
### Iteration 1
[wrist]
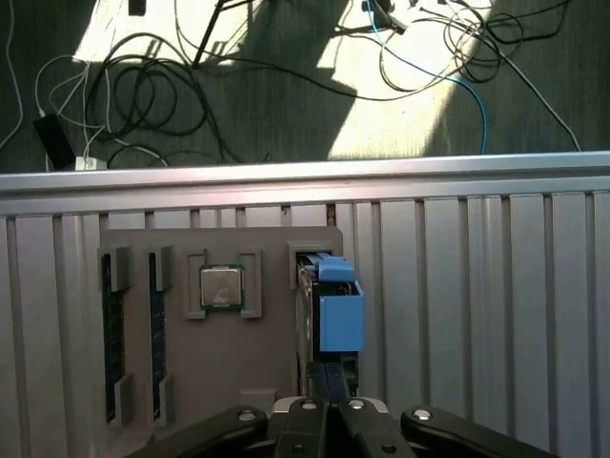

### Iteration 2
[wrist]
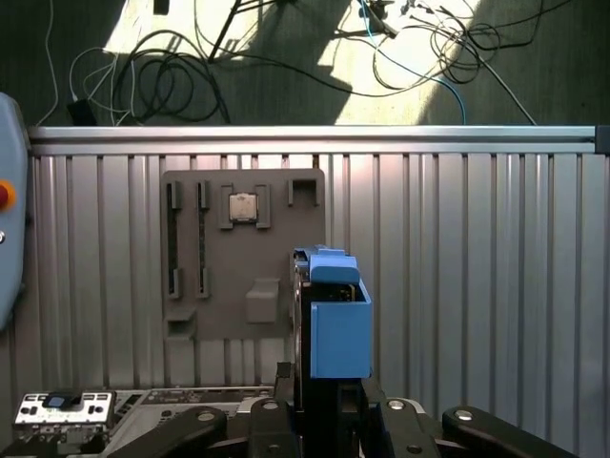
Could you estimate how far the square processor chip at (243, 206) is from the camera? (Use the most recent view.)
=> 47.1 cm
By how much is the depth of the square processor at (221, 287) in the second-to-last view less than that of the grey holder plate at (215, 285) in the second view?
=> 17.2 cm
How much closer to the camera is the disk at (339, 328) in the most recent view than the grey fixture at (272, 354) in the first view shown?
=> 21.0 cm
